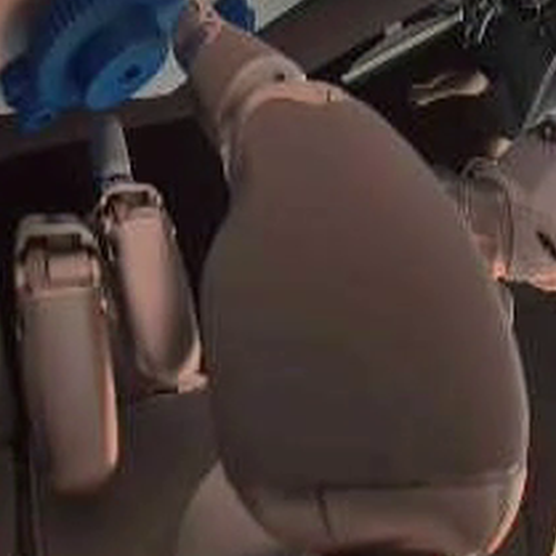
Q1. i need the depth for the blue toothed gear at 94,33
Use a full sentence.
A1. The blue toothed gear at 94,33 lies at roughly 3.8 inches from the camera.

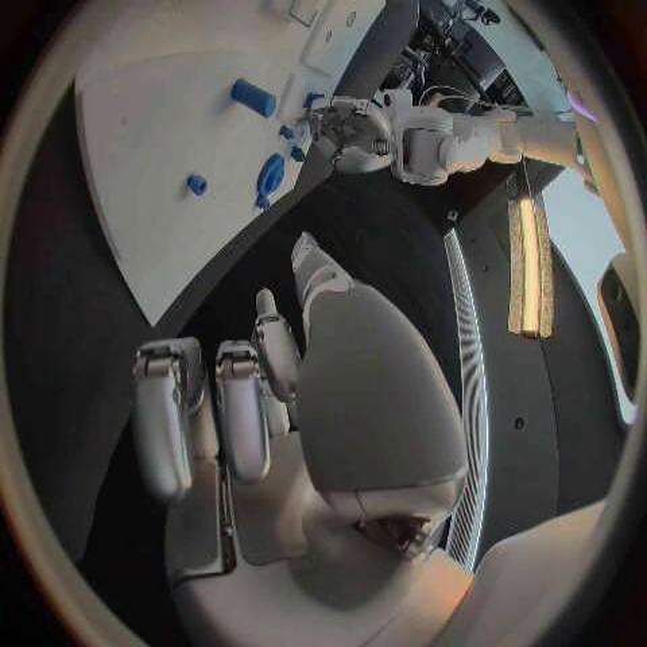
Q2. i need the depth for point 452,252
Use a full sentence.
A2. Point 452,252 lies at roughly 89.1 inches from the camera.

